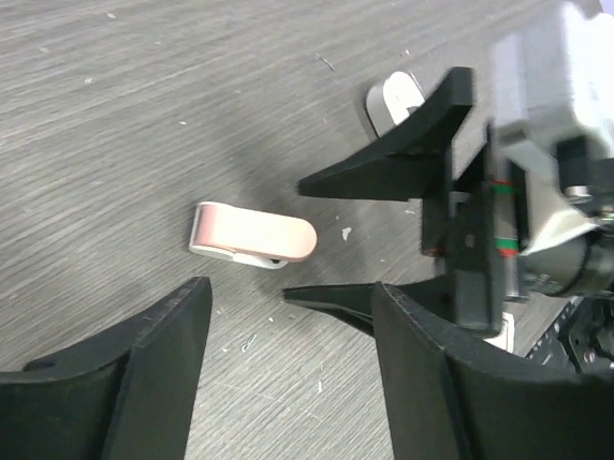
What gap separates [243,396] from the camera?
24.7 cm

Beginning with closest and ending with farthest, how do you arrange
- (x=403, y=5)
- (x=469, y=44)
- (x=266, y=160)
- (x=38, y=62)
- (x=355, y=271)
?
(x=38, y=62)
(x=266, y=160)
(x=355, y=271)
(x=403, y=5)
(x=469, y=44)

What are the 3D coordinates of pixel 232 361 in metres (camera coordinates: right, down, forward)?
(-0.044, 0.078, 0.247)

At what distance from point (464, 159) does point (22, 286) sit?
0.34 meters

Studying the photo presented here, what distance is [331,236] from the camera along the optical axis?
294 mm

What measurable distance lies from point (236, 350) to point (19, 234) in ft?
0.43

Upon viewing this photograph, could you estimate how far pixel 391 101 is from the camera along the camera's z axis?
0.31 m

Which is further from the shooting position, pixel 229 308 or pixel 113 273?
pixel 229 308

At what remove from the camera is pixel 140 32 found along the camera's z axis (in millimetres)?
245

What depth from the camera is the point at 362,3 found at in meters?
0.34

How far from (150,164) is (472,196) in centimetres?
17.1

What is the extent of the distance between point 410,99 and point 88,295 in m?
0.25

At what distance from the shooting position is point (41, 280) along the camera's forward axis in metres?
0.20

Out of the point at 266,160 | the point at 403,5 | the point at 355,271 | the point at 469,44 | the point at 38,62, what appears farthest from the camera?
the point at 469,44

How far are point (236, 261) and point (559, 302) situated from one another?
1.139 feet

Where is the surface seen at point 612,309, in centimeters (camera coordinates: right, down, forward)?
(31.9, 8.3, 44.2)

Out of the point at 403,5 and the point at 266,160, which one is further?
the point at 403,5

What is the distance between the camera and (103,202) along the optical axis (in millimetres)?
222

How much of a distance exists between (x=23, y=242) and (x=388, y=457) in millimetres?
267

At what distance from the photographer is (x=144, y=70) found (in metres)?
0.24

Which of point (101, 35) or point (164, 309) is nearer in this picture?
point (164, 309)

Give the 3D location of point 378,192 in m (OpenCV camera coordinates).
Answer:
(0.043, -0.023, 0.258)

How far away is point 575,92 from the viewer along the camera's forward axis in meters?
0.11
